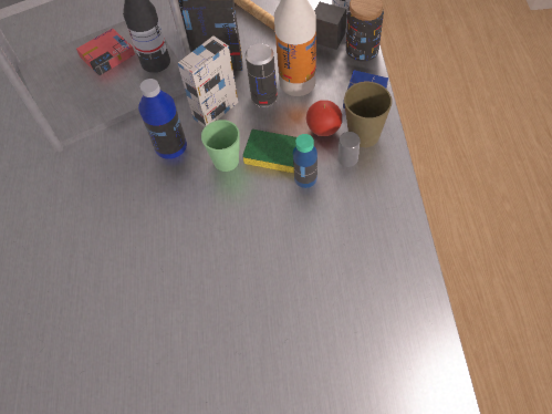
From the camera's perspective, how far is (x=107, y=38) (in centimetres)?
127.1

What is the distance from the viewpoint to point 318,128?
1.132m

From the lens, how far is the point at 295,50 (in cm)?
110.6

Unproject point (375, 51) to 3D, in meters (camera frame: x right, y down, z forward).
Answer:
(0.209, -0.328, 1.240)

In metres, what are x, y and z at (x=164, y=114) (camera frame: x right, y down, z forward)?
(-0.192, -0.160, 1.058)

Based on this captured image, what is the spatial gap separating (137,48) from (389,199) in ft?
1.883

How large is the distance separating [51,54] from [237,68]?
1.265 ft

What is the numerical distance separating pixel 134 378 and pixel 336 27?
757mm

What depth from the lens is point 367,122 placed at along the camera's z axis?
1063mm

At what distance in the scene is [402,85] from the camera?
219.8 centimetres

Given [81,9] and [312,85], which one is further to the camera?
[81,9]

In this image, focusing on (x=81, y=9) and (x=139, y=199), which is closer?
(x=139, y=199)

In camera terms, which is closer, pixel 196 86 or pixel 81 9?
pixel 196 86

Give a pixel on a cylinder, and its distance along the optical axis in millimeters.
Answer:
(349, 148), 1081 millimeters

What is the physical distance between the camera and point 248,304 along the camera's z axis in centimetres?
101.9

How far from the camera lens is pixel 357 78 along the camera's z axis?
1.206 meters

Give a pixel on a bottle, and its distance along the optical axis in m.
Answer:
(162, 121), 1.066 m

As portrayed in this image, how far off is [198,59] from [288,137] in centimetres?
21.8

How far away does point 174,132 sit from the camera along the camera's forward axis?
1108mm
